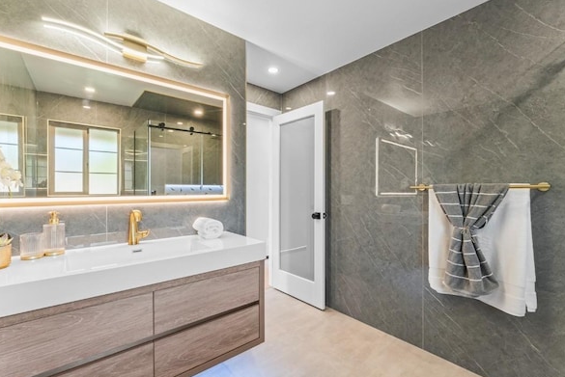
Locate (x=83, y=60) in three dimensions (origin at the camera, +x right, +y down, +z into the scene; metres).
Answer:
(-1.17, -0.76, 1.54)

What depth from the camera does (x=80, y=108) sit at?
60.9 inches

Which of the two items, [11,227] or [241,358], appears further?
[241,358]

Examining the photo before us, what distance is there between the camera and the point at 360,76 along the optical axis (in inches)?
97.8

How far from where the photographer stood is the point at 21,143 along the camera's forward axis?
137 centimetres

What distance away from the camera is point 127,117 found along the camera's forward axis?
1.70 metres

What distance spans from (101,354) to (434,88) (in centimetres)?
261

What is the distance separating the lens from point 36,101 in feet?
4.66

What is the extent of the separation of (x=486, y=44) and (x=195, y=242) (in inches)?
92.8

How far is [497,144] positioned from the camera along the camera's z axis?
1678 mm

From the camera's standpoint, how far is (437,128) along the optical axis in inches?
76.9

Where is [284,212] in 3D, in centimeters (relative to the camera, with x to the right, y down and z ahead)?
(2, 30, 319)

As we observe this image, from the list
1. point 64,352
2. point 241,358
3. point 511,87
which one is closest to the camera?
point 64,352

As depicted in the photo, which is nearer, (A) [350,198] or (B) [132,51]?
(B) [132,51]

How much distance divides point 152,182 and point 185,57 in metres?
0.95

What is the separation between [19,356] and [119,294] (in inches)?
14.3

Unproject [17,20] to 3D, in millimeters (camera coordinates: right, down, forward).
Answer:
(-1373, -871, 1355)

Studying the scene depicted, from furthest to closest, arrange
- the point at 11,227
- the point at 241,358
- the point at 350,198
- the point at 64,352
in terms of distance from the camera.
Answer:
the point at 350,198 > the point at 241,358 > the point at 11,227 > the point at 64,352

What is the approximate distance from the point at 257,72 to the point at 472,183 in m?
2.20

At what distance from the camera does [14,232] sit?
1.34 m

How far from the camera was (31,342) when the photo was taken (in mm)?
1032

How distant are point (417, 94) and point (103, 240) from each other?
2.46 meters

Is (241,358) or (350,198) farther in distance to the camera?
(350,198)
